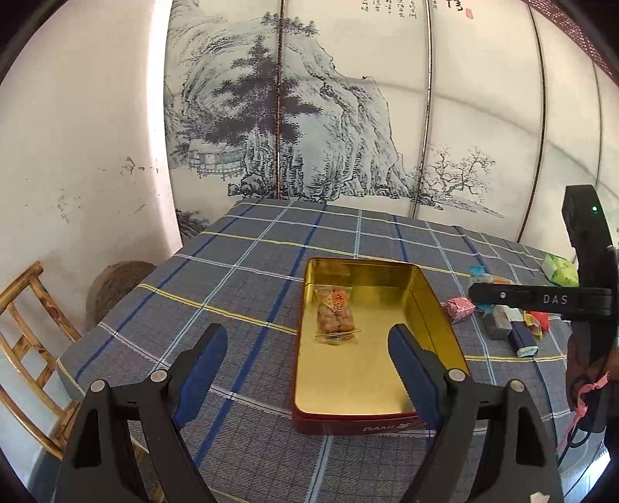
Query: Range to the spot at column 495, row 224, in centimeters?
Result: 69.5 cm from the camera.
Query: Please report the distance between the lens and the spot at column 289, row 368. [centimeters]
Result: The depth is 24.5 cm.
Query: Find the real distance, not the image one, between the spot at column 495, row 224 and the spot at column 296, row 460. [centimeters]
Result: Close to 96.1 cm.
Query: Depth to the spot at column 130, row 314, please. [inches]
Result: Close to 11.2 in.
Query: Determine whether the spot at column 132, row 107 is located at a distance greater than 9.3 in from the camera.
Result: Yes.
